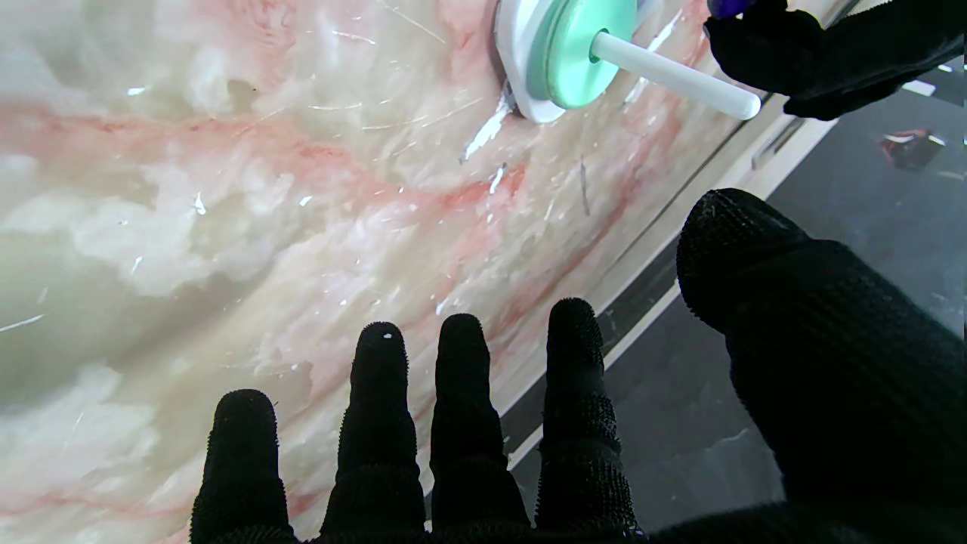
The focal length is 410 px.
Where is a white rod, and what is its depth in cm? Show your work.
Location: (693, 84)
Edge pixels: (593, 43), (758, 111)
Span in the image = √((758 - 593)² + (111 - 43)²) = 178 px
Actual span ≈ 7.8 cm
Distance from the camera = focal length · actual span / span in the image = 410 · 7.8 / 178 = 18.0 cm
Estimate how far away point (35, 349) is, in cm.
12.6
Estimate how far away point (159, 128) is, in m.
0.114
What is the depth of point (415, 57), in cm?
15.8
